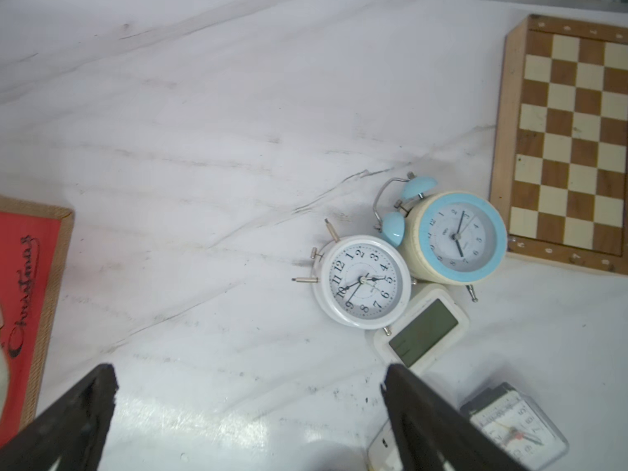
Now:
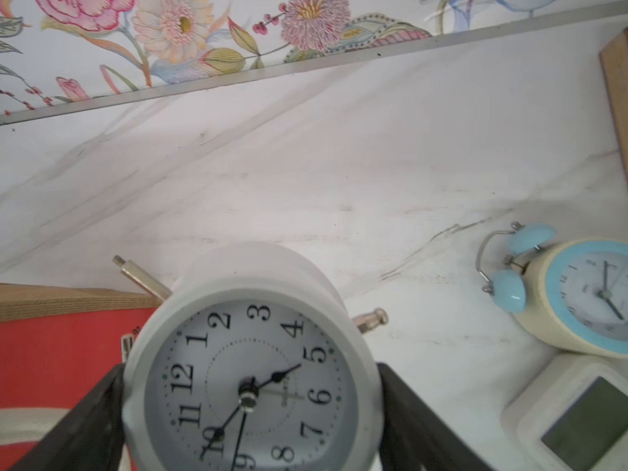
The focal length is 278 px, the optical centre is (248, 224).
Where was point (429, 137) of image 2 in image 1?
[360, 83]
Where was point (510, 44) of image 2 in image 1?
[444, 6]
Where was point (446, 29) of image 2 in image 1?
out of view
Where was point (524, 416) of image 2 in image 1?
[381, 326]
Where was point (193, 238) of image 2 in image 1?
[105, 148]
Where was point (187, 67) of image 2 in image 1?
out of view
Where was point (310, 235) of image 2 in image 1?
[235, 162]
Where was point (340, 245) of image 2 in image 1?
[263, 175]
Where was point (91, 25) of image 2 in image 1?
out of view
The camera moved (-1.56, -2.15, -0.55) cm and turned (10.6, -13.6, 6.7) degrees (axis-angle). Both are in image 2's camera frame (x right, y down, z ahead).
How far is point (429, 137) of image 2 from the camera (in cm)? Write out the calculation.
In image 1: (360, 83)
Lens distortion: small, but non-square pixels can throw off triangulation
Estimated depth ≈ 32.0 cm
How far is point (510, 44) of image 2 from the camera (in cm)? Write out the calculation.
In image 1: (444, 6)
Lens distortion: small, but non-square pixels can throw off triangulation
Estimated depth ≈ 32.2 cm
